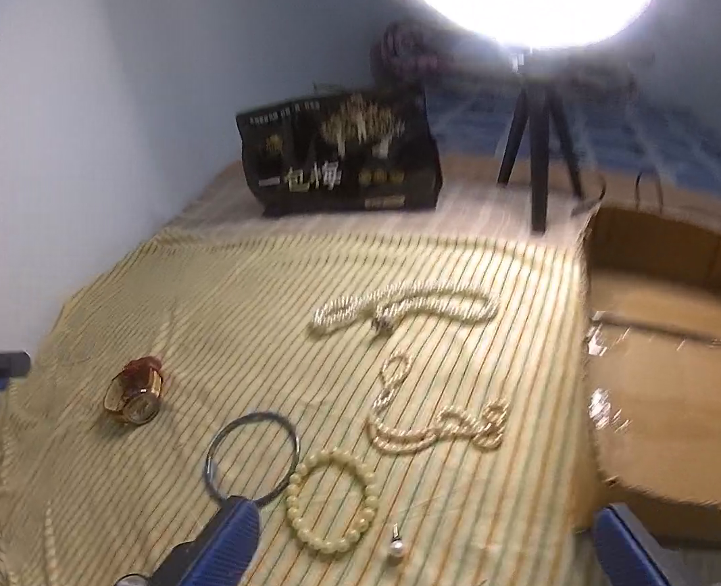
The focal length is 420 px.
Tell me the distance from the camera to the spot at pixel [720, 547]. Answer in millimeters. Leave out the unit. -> 124
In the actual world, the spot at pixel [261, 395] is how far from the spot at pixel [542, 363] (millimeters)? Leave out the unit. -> 199
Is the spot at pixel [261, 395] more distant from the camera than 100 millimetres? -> yes
